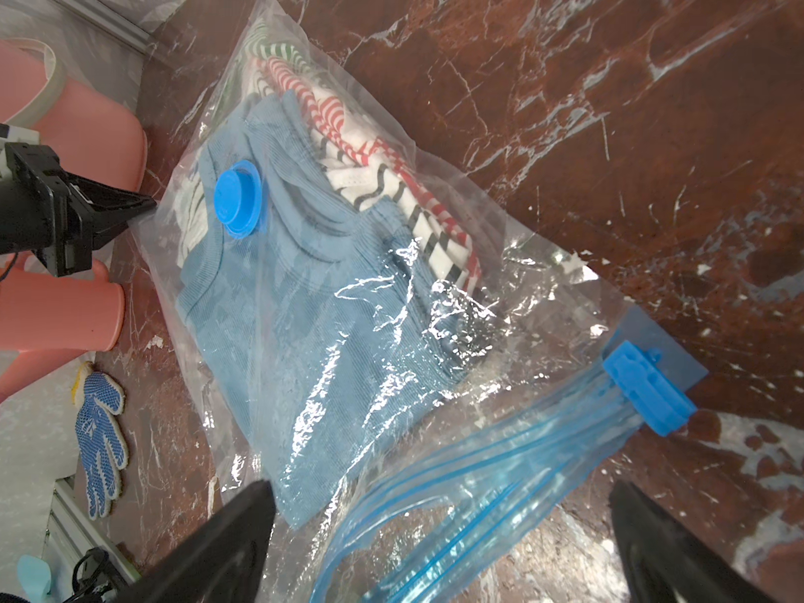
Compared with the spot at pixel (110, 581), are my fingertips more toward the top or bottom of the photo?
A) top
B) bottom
A
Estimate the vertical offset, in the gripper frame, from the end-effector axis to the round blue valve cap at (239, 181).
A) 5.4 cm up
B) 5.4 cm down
A
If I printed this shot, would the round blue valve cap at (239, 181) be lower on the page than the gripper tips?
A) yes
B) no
B
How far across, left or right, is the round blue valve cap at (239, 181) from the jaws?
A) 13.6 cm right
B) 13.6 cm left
B
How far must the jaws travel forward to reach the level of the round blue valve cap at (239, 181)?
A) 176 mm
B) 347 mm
A
